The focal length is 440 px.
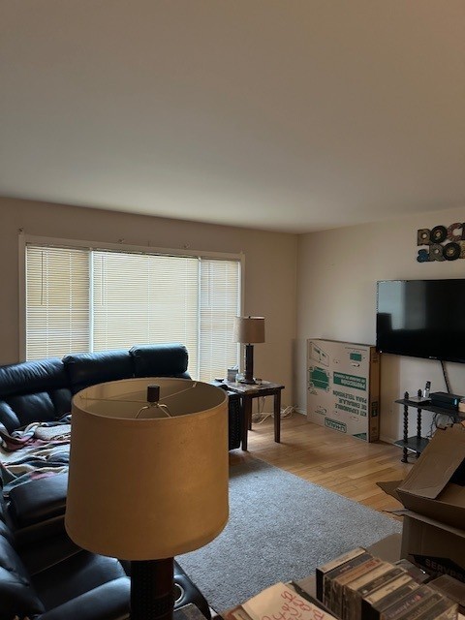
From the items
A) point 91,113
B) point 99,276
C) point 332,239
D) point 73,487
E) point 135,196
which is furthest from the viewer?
point 332,239

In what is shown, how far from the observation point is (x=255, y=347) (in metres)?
5.77

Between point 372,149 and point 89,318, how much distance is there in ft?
10.3

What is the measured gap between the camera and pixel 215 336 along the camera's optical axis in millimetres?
5434

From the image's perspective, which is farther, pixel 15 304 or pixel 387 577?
pixel 15 304

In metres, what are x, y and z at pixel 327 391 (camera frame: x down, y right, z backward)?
(1.00, 1.17, -5.38)

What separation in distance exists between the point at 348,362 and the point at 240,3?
168 inches

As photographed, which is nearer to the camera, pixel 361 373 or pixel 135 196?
pixel 135 196

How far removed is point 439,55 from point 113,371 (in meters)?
3.55

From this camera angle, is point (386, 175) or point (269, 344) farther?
point (269, 344)

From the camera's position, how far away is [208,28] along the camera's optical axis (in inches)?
56.4

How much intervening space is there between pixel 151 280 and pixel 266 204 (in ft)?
5.19

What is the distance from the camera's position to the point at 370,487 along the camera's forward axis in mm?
3688

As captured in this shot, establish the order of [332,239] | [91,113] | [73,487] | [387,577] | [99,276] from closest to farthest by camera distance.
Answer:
[73,487]
[387,577]
[91,113]
[99,276]
[332,239]

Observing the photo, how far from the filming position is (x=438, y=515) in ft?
4.09

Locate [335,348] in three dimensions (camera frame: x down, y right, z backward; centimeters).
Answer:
(46, 123, -525)

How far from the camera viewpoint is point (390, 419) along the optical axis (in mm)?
4867

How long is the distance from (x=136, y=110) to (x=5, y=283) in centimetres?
260

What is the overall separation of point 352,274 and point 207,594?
3.87 metres

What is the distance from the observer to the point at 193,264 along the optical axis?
5199 mm

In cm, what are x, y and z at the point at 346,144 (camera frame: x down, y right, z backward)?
(-94, 65, -249)

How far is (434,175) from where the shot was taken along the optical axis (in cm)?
312

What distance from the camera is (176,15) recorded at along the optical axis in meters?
1.37
